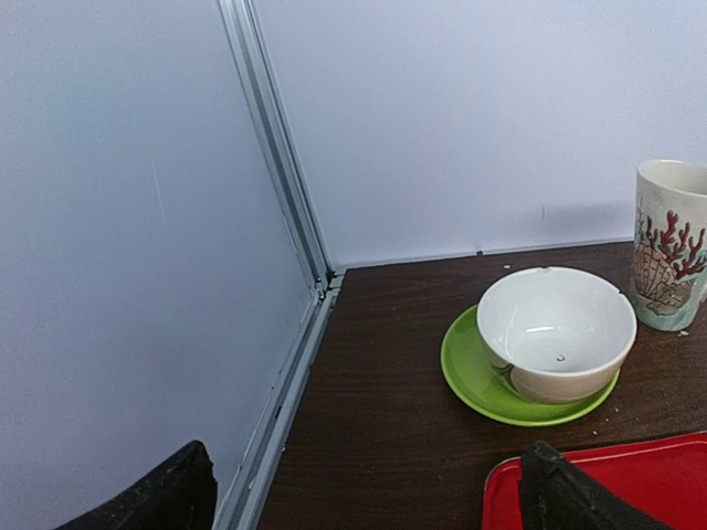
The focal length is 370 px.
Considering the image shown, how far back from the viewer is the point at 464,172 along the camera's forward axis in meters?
0.436

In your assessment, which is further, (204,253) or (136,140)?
(204,253)

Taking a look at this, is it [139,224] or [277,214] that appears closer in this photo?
[139,224]

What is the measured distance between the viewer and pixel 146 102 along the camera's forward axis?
9.22 inches

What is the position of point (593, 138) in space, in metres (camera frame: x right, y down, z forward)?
(0.285, -0.170, 0.376)

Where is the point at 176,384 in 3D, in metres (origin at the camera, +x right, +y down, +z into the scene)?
(-0.139, 0.081, 0.246)

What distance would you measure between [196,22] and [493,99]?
0.337 m

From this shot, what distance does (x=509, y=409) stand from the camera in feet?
0.812

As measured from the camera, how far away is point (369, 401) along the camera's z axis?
0.978 feet

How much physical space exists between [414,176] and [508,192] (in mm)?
121

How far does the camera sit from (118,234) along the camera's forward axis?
0.210 m

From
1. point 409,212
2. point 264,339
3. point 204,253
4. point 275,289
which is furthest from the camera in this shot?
point 409,212

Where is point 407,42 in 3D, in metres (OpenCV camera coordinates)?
(0.051, -0.267, 0.366)

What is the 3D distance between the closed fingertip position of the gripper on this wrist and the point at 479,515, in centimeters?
15.7

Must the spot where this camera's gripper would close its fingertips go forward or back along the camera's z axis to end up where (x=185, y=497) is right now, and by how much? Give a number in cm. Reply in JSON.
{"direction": "back", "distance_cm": 1.8}

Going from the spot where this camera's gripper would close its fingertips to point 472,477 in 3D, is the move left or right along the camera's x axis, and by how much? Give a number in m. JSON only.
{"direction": "right", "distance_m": 0.073}

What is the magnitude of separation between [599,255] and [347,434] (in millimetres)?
356

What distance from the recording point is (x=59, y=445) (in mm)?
140

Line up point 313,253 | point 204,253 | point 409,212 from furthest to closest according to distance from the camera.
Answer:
point 313,253
point 409,212
point 204,253

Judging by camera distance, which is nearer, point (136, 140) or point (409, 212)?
point (136, 140)

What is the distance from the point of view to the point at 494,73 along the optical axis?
36.6 centimetres

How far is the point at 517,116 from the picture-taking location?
0.386 meters

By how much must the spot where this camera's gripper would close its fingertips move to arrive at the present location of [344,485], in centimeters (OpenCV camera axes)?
(-1.4, 9.5, 14.1)

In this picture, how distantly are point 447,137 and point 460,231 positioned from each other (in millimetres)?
126

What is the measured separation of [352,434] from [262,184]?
29.4 centimetres

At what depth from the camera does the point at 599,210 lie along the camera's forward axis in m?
0.421

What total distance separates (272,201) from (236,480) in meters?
0.313
